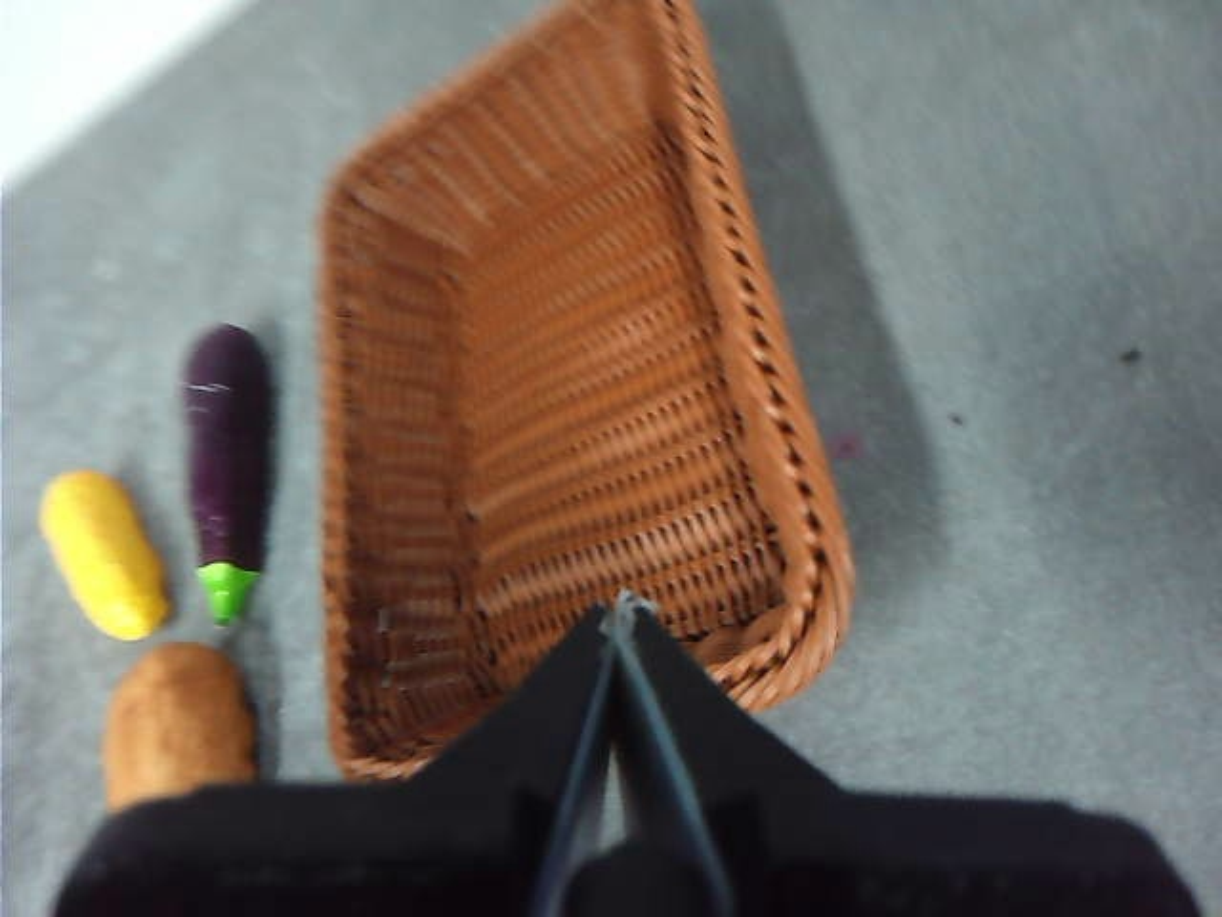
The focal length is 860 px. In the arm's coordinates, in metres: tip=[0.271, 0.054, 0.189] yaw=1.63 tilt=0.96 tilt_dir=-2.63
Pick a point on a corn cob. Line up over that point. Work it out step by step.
Corn cob: pixel (105, 554)
Spot straight below the gripper: (935, 779)
Gap right in the image: about -0.402 m
Gap up in the image: about 0.127 m
Image right, in the arm's axes = (cos(yaw), sin(yaw)) = (cos(1.63), sin(1.63)) = (-0.059, 0.998)
Image up, in the arm's axes = (-sin(yaw), cos(yaw)) = (-0.998, -0.059)
Move = gap right * image right + gap up * image up = -0.402 * (-0.059, 0.998) + 0.127 * (-0.998, -0.059) = (-0.103, -0.409) m
New position = tip + move = (0.271, 0.054) + (-0.103, -0.409) = (0.168, -0.355) m
Length of the move = sqrt((-0.103)^2 + (-0.409)^2) = 0.422 m
Already lined up (within 0.02 m)? 0.422 >= 0.02, so no
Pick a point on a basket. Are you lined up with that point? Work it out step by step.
Basket: pixel (573, 365)
Spot straight below the gripper: (935, 779)
Gap right in the image: about -0.113 m
Gap up in the image: about 0.162 m
Image right, in the arm's axes = (cos(yaw), sin(yaw)) = (cos(1.63), sin(1.63)) = (-0.059, 0.998)
Image up, in the arm's axes = (-sin(yaw), cos(yaw)) = (-0.998, -0.059)
Move = gap right * image right + gap up * image up = -0.113 * (-0.059, 0.998) + 0.162 * (-0.998, -0.059) = (-0.155, -0.122) m
New position = tip + move = (0.271, 0.054) + (-0.155, -0.122) = (0.116, -0.068) m
Length of the move = sqrt((-0.155)^2 + (-0.122)^2) = 0.197 m
Lined up (within 0.02 m)? 0.197 >= 0.02, so no
